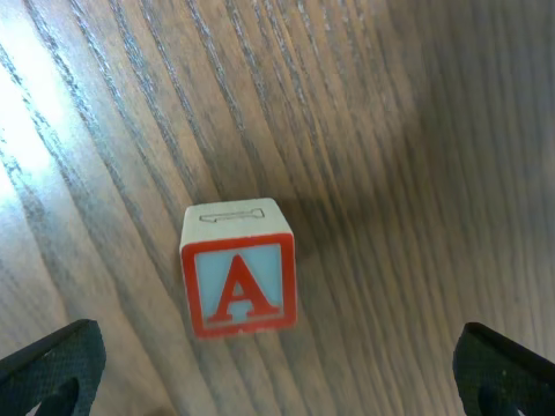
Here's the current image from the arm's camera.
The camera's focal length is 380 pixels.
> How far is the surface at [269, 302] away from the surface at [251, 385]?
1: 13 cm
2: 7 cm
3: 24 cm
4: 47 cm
2
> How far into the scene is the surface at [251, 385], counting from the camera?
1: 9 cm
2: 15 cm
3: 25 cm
2
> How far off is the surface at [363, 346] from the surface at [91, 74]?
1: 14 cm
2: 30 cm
1
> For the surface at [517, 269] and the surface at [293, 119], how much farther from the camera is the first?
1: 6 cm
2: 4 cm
2
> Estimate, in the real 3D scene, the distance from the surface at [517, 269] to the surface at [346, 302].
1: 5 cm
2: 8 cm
2
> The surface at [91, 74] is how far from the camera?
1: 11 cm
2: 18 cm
1
